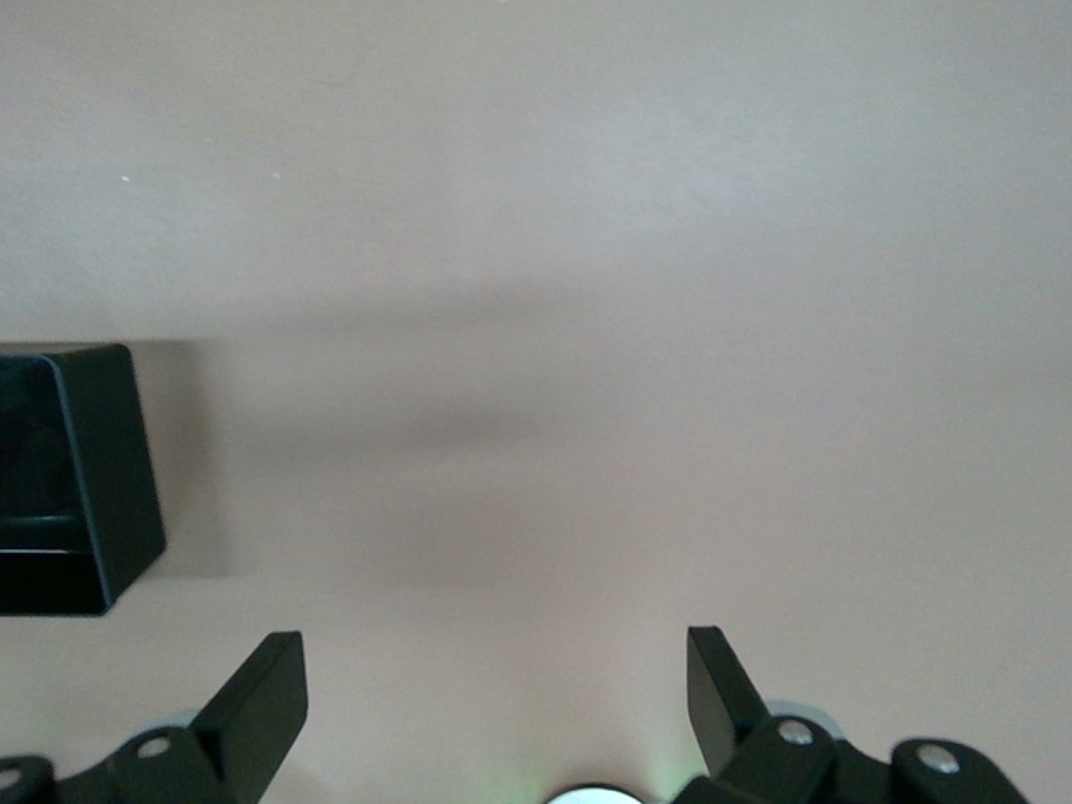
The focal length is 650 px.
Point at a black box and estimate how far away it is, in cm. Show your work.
Pixel: (61, 478)
Opposite edges: (82, 347), (82, 613)
Size in the image = 613 - 347 = 266 px
True size ≈ 24.7 cm
Distance = focal length × true size / size in the image = 650 × 24.7 / 266 = 60.4 cm
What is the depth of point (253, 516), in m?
0.663
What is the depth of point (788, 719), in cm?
10.8
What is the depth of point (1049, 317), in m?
0.557
